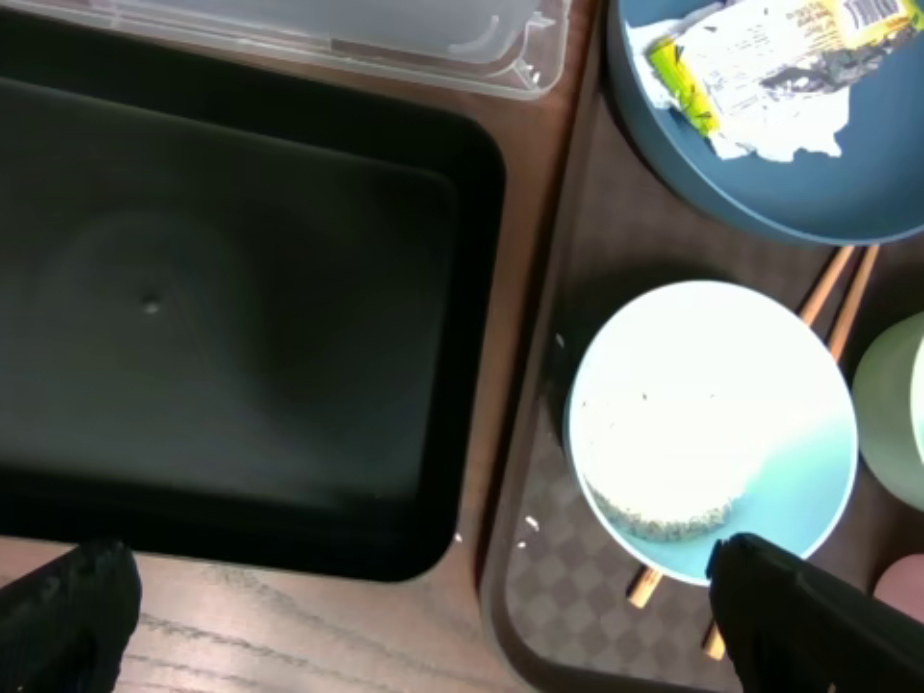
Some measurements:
Which side should I shove the black tray at pixel (139, 339) from, left or right, so it slides out of the frame across the closer side edge?
Right
To get the black tray at pixel (139, 339) out of the picture by the shortest sideways route, do I slide it left or right?
Left
